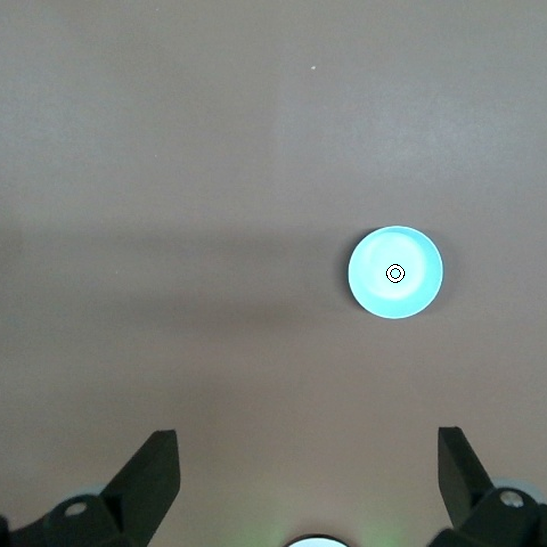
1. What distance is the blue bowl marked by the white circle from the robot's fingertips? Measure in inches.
The gap between the jaw tips and the blue bowl marked by the white circle is about 17.3 inches.
